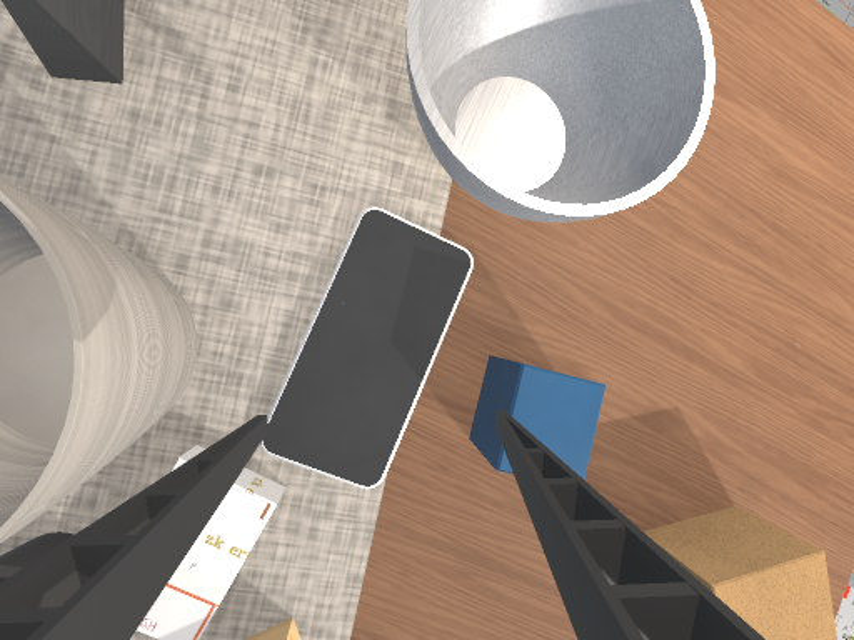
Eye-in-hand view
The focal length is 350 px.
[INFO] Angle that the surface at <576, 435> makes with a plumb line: 90 degrees
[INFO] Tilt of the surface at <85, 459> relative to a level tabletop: 83 degrees
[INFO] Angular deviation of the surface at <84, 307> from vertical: 4 degrees
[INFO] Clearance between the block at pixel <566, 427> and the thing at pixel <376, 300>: 31 mm
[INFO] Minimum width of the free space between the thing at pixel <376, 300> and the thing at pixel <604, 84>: 27 mm
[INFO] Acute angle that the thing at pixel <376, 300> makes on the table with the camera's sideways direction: 67 degrees
